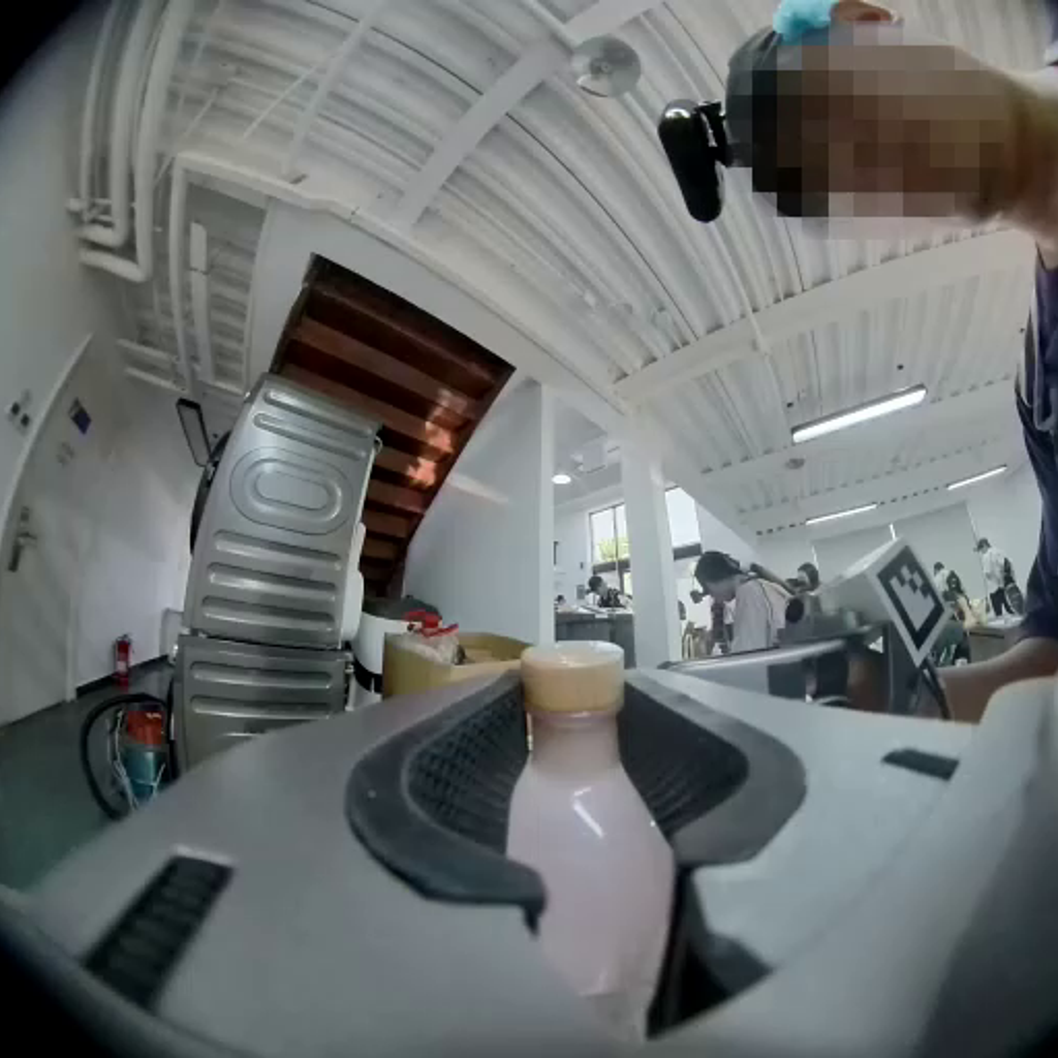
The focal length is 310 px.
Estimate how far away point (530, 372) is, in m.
1.691
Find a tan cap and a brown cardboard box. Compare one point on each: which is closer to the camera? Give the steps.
Tan cap: pixel (567, 678), depth ≈ 9.2 cm
Brown cardboard box: pixel (406, 674), depth ≈ 91.1 cm
Depths: 9.2 < 91.1
Answer: tan cap
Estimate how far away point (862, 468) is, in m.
3.276
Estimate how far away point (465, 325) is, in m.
1.345
